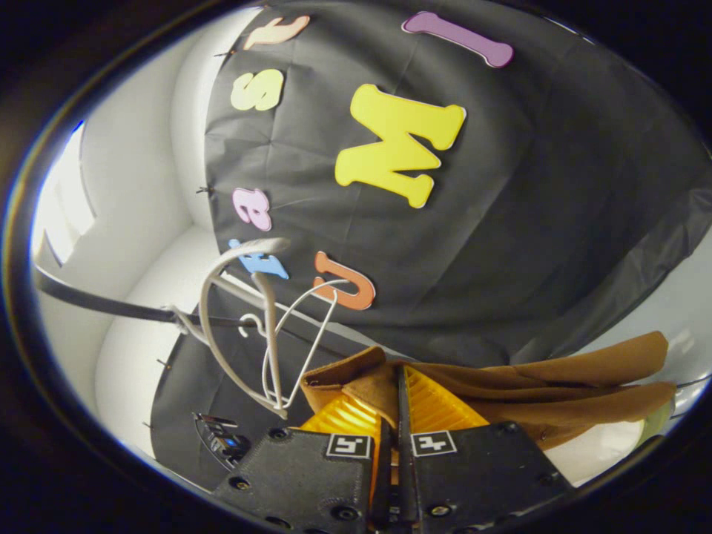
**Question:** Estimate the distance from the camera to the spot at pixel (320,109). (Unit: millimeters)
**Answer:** It's about 524 millimeters away.

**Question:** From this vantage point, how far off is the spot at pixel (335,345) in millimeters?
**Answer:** About 1030 millimeters from the camera.

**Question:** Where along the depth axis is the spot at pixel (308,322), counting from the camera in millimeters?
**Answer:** About 1106 millimeters from the camera.

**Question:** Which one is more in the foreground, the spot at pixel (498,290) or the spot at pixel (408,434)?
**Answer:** The spot at pixel (408,434) is closest.

